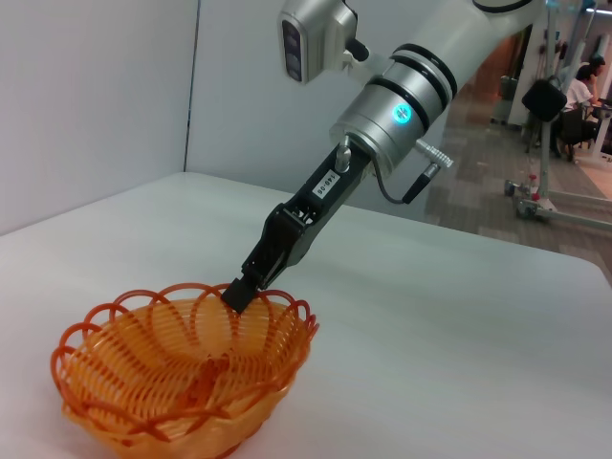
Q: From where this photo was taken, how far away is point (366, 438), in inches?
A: 13.3
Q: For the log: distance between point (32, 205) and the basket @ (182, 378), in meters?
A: 0.306
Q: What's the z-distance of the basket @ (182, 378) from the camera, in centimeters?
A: 35.3
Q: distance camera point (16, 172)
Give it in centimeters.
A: 53.4
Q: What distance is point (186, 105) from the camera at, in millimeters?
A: 811
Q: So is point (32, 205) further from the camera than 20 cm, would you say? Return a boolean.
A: True
